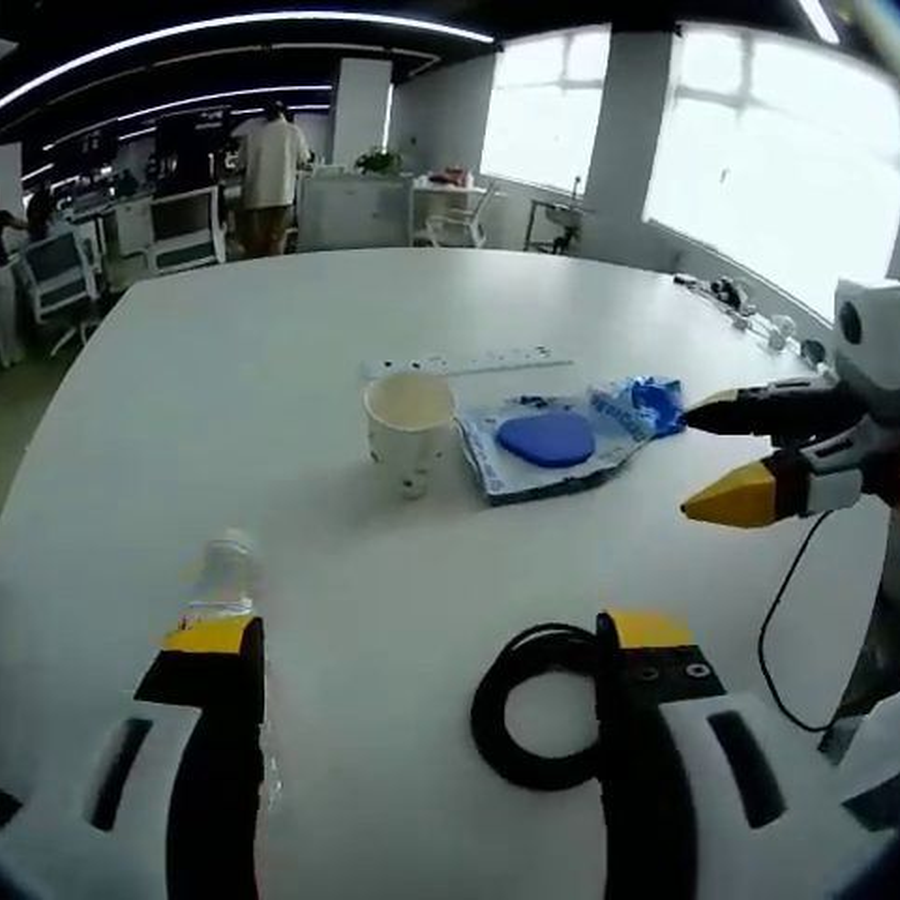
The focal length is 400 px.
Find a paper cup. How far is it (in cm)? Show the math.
Pixel: (407, 404)
Edges: (408, 374), (408, 497)
Apparent span = 497 - 374 = 123 px
Real span ≈ 9.7 cm
Depth = focal length · real span / apparent span = 400 · 9.7 / 123 = 31.5 cm
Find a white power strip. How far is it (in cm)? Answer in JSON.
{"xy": [527, 357], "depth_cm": 52.4}
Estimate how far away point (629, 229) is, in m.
2.315
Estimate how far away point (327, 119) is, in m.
4.166
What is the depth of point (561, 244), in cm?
267.4
